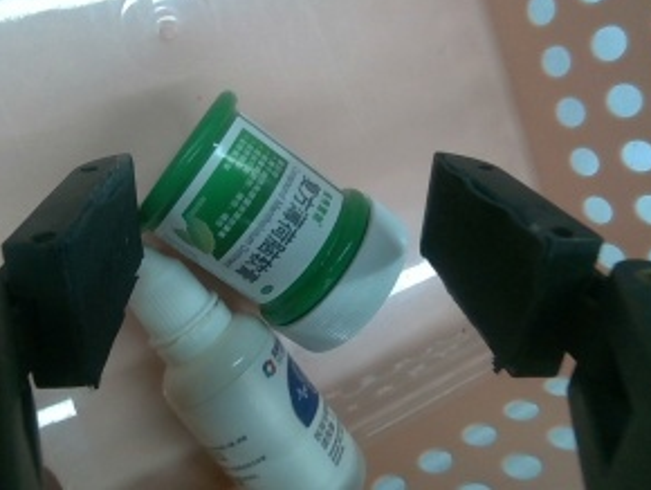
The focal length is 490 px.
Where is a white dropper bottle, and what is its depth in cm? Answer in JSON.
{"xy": [254, 383], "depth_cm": 11.1}
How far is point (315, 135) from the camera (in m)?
0.143
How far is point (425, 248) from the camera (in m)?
0.109
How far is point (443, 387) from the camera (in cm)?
15.5
